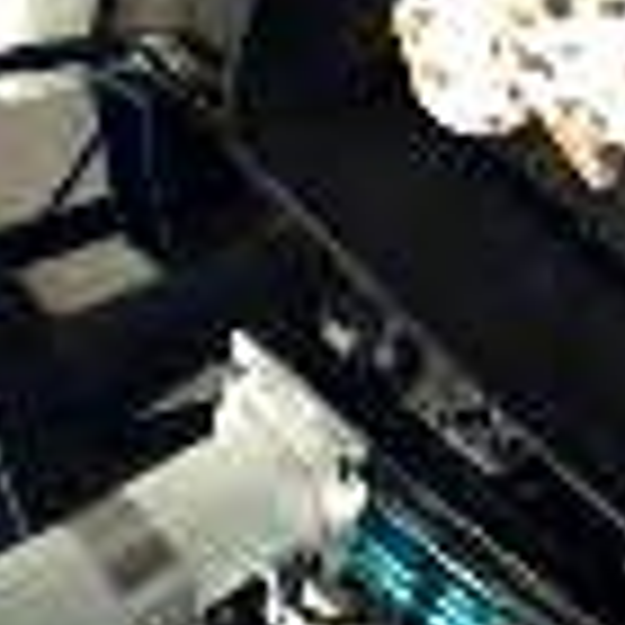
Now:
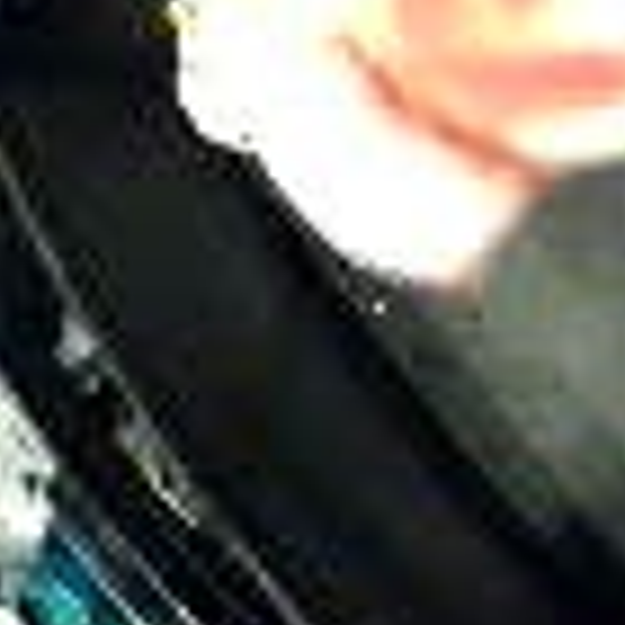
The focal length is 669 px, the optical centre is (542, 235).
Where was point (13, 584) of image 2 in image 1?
[335, 562]
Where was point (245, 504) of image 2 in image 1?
[568, 437]
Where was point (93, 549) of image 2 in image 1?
[412, 513]
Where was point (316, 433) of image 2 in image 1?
[613, 364]
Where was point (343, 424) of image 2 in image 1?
out of view
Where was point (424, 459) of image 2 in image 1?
out of view
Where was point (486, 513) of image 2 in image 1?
out of view
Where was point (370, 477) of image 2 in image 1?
out of view
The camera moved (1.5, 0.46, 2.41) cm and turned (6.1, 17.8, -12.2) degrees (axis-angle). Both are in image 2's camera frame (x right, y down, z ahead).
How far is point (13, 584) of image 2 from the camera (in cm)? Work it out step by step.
Match in image 1: (335, 562)
Lens distortion: too large to triangulate
Depth ≈ 35.2 cm
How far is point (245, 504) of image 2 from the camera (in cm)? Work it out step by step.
Match in image 1: (568, 437)
Lens distortion: too large to triangulate
Depth ≈ 19.2 cm
